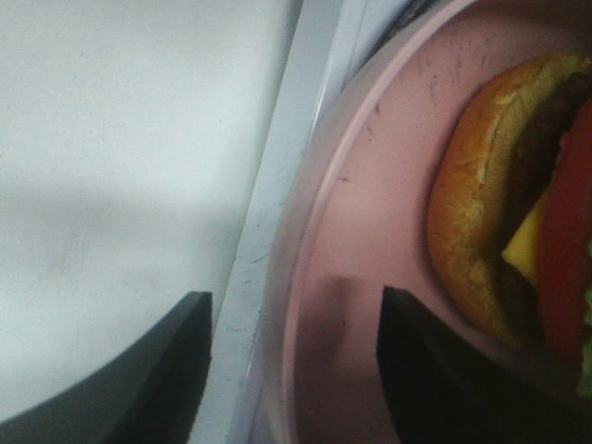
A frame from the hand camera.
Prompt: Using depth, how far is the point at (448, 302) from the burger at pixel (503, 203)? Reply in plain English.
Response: As the crow flies, the point at (448, 302) to the burger at pixel (503, 203) is 4.8 cm.

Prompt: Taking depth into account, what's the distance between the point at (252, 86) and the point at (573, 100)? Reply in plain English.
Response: The Euclidean distance from the point at (252, 86) to the point at (573, 100) measures 11.6 cm.

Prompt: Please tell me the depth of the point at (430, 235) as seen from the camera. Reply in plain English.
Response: The point at (430, 235) has a depth from the camera of 17.0 cm.

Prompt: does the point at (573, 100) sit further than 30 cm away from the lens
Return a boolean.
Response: false

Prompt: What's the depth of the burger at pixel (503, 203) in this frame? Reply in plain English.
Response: Measured from the camera, the burger at pixel (503, 203) is 15.8 cm away.

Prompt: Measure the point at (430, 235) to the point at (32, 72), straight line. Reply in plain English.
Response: A string stretched from the point at (430, 235) to the point at (32, 72) would measure 14.6 cm.

